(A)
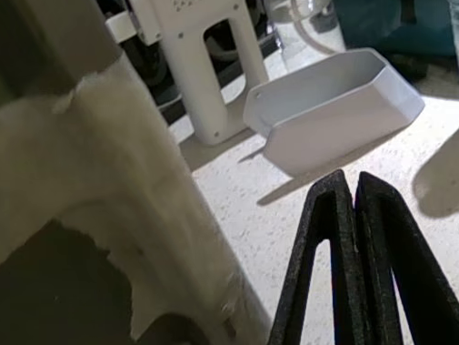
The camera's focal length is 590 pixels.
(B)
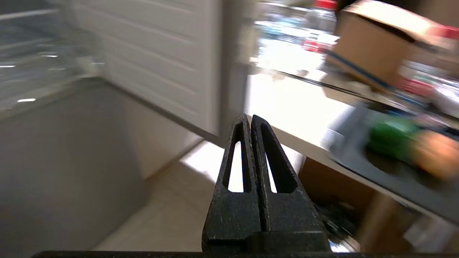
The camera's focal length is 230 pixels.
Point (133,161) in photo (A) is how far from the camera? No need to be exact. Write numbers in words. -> Ninety-nine millimetres.
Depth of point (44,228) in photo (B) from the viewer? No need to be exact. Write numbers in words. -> Seven hundred ninety-two millimetres.
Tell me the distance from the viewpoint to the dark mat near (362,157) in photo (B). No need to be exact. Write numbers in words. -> Four hundred forty-seven millimetres.
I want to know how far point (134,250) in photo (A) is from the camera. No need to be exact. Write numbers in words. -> One hundred thirteen millimetres.
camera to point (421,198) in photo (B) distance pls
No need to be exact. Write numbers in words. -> Three hundred eighty-four millimetres.
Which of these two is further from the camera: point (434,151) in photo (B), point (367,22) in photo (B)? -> Point (367,22) in photo (B).
